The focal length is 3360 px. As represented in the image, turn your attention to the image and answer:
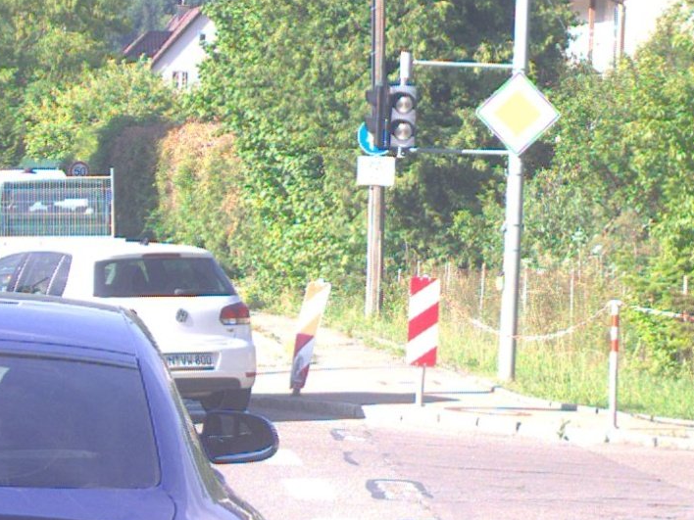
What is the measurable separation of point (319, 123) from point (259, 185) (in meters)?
14.1

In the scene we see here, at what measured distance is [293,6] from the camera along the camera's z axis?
185ft

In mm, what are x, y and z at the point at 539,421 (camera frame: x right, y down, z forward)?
(1567, 1306, 27389)

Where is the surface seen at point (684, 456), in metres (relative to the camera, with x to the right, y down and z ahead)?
(2.58, 1.50, 25.75)

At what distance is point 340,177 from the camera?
57920 mm

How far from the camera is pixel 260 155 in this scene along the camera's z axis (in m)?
70.3

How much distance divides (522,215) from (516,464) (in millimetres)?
27183

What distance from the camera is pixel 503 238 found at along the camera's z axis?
5083cm

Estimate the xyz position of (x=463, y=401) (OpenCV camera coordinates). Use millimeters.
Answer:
(992, 1205, 28767)

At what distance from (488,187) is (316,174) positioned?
5415 millimetres

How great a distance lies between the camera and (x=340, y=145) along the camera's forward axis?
189ft

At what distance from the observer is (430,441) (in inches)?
1026

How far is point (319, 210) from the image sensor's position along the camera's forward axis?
60493mm

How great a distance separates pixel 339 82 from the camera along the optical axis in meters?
55.0

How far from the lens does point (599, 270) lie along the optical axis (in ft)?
148

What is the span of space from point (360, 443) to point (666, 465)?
2271mm

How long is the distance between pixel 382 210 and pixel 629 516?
38.4m
